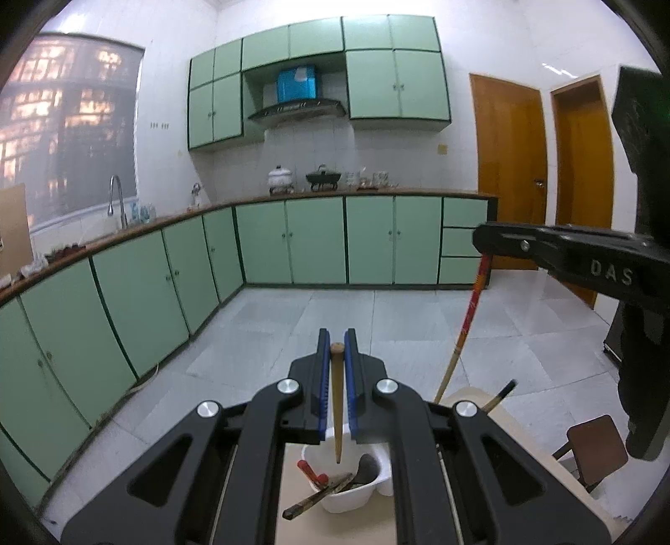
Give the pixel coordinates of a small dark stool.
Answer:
[594, 439]

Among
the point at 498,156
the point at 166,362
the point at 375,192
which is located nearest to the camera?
the point at 166,362

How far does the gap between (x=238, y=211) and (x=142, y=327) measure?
1275 mm

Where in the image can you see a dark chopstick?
[316, 496]

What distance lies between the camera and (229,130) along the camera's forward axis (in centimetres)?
185.3

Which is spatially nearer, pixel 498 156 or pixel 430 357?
pixel 430 357

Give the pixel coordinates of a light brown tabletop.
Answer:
(514, 431)

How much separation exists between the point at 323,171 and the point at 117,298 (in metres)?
1.700

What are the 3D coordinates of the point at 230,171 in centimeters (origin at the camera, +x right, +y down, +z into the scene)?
(-113.9, -111.4, 244.4)

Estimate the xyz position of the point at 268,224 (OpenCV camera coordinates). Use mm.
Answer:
(-558, -407, 2019)

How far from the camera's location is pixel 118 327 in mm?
898

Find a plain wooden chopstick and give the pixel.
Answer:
(337, 402)

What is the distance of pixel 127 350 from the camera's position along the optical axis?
94.1 cm

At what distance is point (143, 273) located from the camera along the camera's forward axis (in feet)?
3.537

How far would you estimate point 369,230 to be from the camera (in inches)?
74.77

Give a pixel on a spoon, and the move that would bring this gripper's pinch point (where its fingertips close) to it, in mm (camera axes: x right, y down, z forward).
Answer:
(366,465), offset (30, 158, 76)

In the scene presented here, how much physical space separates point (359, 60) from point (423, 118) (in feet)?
2.295

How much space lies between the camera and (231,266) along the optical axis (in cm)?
202.9

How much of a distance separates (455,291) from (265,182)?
6.809 ft

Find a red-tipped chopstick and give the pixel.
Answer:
[305, 468]

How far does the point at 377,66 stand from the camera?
58.50 inches

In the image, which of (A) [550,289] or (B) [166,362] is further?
(A) [550,289]

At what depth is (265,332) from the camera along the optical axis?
156.1 cm
